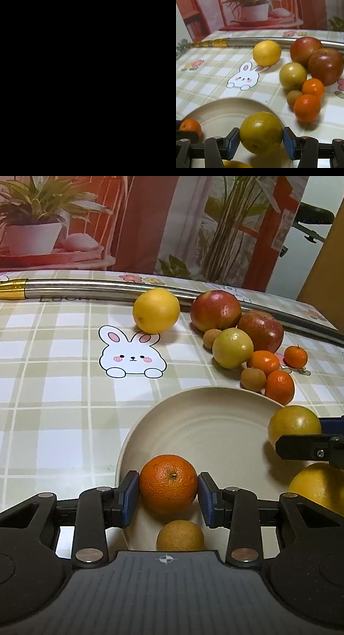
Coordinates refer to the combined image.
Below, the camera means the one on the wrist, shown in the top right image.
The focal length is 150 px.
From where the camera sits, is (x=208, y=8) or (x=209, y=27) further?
(x=209, y=27)

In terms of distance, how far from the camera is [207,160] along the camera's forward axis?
67 mm

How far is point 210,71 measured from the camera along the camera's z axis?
38.9 centimetres

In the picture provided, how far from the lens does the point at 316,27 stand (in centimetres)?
62.9

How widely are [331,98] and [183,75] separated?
1.281ft

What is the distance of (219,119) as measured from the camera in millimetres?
239

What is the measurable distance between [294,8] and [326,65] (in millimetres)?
502

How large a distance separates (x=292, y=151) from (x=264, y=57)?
0.771ft

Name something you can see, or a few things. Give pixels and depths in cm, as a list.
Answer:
- yellow-green round citrus (261, 133): 12.3 cm
- mandarin (190, 128): 20.2 cm

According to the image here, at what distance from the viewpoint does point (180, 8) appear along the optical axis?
787 mm

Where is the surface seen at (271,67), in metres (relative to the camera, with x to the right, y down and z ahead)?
(0.025, -0.038, 0.333)

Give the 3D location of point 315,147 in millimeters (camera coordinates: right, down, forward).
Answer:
(33, 37, 80)

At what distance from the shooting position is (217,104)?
244 mm

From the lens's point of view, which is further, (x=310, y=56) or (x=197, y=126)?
(x=310, y=56)

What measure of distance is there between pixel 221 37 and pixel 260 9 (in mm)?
241

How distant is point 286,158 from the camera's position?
15.4 centimetres

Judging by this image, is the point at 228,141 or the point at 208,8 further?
the point at 208,8

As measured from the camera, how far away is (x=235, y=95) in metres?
0.288
